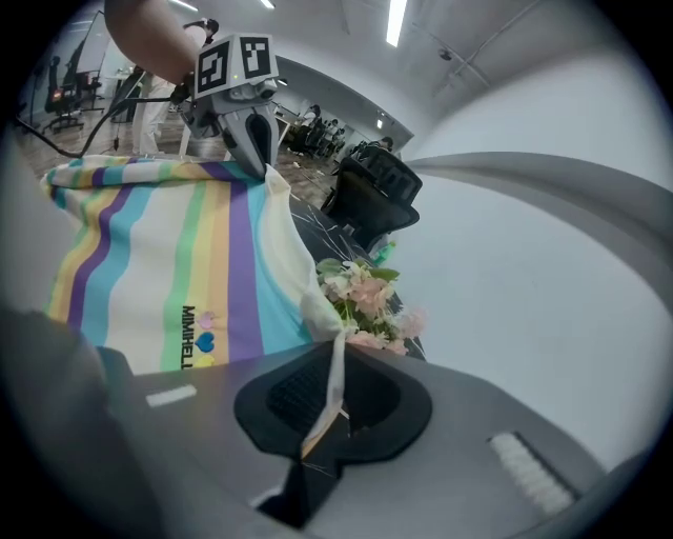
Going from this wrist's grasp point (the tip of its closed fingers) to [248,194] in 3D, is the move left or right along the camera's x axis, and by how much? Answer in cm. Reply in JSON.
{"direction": "left", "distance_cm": 11.9}

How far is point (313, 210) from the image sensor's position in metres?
0.430

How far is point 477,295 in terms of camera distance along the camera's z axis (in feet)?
1.647

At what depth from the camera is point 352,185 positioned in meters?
0.819

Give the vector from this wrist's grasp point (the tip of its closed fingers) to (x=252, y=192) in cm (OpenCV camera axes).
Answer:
(-11.5, -15.3, 8.7)

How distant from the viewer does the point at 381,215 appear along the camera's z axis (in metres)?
0.874

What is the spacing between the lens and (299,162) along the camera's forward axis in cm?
347.6

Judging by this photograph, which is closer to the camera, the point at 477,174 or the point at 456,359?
the point at 456,359

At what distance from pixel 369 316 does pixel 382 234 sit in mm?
921

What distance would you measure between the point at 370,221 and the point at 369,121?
4453 mm

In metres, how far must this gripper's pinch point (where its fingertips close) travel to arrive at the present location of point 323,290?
0.099

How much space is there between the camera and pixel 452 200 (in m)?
1.003

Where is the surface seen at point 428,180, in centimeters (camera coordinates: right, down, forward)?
(105.4, -100.0, 162.4)

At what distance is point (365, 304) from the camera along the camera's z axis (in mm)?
177

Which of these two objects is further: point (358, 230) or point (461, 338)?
point (358, 230)

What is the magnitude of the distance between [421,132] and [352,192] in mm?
3450

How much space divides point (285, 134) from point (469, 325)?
5001 mm

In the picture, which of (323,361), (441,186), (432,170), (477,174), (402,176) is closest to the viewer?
(323,361)

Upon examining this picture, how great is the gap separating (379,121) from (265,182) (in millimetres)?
5094

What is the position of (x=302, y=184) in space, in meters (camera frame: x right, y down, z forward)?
(-0.683, -1.430, 2.636)

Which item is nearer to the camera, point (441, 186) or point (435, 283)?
point (435, 283)

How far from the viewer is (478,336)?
41.2cm

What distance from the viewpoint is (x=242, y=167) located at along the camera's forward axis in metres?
0.182

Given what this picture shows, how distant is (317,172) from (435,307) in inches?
164.00

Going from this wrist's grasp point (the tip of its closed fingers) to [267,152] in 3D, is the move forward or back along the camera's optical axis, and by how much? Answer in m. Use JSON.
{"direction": "forward", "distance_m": 0.088}

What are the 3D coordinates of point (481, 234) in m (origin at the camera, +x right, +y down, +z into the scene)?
(0.705, -0.150, 0.633)

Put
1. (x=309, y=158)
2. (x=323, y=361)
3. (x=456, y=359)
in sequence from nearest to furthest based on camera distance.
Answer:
(x=323, y=361) < (x=456, y=359) < (x=309, y=158)
